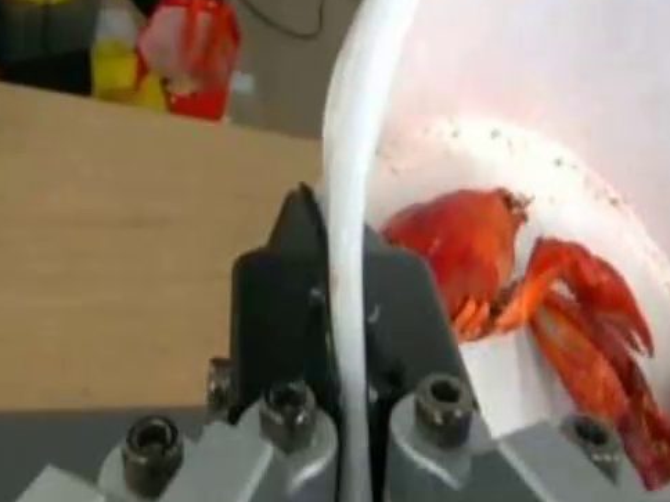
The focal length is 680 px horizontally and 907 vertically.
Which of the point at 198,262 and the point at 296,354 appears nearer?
the point at 296,354

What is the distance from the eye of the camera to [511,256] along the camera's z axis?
217 mm

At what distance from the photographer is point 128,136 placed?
633 millimetres

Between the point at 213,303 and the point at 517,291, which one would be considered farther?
the point at 213,303

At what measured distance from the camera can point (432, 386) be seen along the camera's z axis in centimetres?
10.2

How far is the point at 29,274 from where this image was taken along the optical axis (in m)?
0.511

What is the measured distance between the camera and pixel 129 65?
133.0 centimetres

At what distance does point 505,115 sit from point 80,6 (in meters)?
0.787

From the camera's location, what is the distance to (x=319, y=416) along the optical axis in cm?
10.1

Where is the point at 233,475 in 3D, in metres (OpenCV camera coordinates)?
(-0.013, 0.021, 0.083)

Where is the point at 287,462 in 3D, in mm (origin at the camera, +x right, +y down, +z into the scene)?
(-7, 22, 95)

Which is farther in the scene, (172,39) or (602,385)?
(172,39)

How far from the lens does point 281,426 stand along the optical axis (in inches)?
3.77

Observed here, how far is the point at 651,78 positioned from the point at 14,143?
1.686 feet

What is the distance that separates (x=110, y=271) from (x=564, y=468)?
1.684ft

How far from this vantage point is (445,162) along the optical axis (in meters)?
0.216

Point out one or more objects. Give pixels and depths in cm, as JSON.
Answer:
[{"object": "shells", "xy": [564, 318], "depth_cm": 21.9}]

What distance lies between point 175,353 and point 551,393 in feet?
1.256
